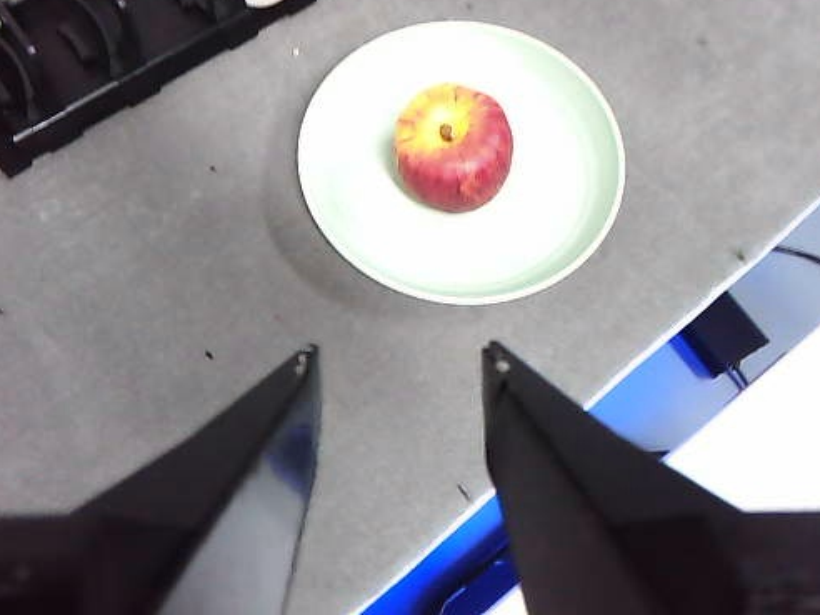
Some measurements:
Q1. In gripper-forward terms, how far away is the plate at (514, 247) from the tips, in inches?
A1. Approximately 12.4 in

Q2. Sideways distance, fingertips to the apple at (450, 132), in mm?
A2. 26 mm right

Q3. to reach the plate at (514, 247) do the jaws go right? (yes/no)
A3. Yes

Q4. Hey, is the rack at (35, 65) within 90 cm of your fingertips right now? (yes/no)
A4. Yes

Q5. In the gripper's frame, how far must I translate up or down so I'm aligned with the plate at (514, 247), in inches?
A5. 4.2 in down

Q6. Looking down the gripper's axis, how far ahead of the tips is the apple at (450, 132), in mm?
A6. Approximately 307 mm

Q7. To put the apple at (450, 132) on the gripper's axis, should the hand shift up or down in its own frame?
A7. Down

